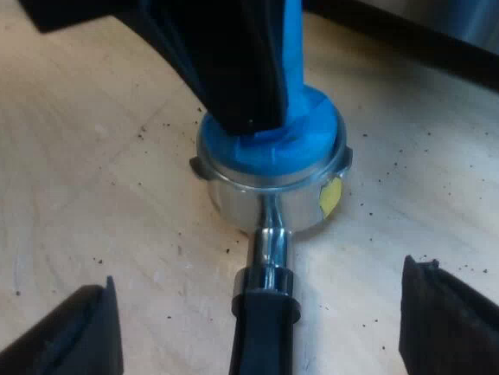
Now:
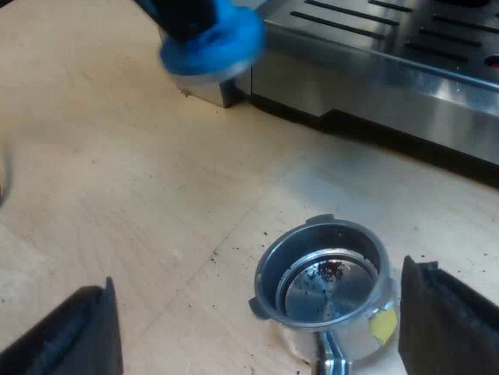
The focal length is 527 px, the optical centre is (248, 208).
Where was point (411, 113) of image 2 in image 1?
out of view
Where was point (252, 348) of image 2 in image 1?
[181, 227]
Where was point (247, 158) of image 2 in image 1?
hidden
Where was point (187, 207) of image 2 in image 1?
[112, 79]
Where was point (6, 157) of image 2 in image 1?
out of view
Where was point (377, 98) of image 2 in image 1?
out of view
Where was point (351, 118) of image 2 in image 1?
out of view
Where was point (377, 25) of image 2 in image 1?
out of view
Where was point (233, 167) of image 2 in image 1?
hidden
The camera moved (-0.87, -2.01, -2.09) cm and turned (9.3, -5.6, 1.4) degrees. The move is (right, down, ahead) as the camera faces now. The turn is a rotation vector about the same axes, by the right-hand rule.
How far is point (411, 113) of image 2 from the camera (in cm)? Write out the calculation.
Match in image 1: out of view, so can't triangulate
Estimated depth ≈ 29.4 cm
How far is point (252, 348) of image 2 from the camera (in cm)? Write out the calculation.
Match in image 1: (181, 227)
Lens distortion: small
Without the rotation = (181, 227) rotated by (-9.3, 5.6, -1.4) degrees = (234, 315)
Parallax in y = 315 - 348 = -33 px
Pixels from centre = 315 - 208 = 107 px
Depth = (focal length · move down - pixels from centre · move ahead) / parallax = (527 · (-2.01) - 107 · (-2.09)) / (-33) = (-1059.27 - (-223.63)) / (-33) = -835.64 / (-33) = 25.3 cm
